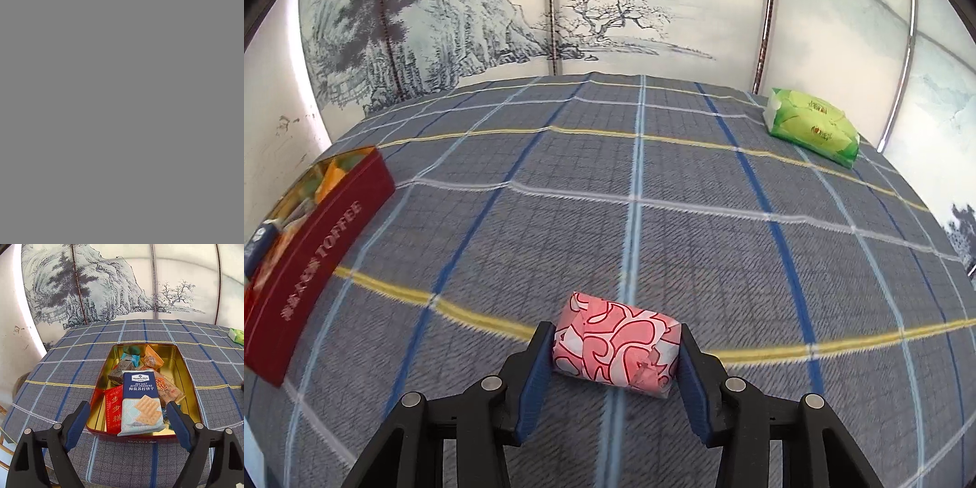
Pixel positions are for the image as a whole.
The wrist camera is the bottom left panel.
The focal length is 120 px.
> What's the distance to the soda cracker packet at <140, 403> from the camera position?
6.1 in
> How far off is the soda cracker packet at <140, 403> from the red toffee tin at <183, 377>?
5.2 in
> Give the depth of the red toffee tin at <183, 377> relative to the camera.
8.8 in
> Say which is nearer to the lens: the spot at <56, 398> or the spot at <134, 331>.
the spot at <56, 398>
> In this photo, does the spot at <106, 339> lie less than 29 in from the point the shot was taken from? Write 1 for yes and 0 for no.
1
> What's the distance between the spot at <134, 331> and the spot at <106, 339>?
5.2 in
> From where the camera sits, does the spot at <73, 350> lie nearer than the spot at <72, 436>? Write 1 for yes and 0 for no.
0
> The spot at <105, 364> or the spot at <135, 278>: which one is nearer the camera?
the spot at <105, 364>
